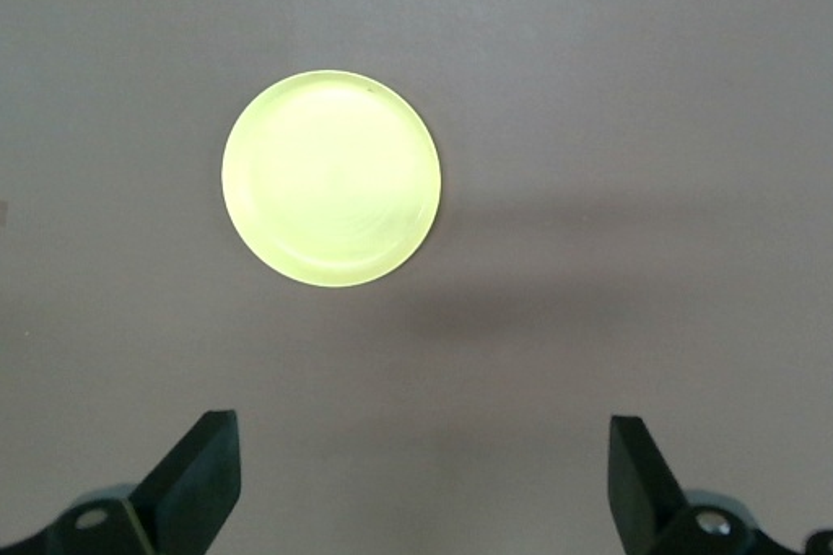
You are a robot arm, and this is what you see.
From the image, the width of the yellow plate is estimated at 7 inches.
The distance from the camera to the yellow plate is 22 inches.
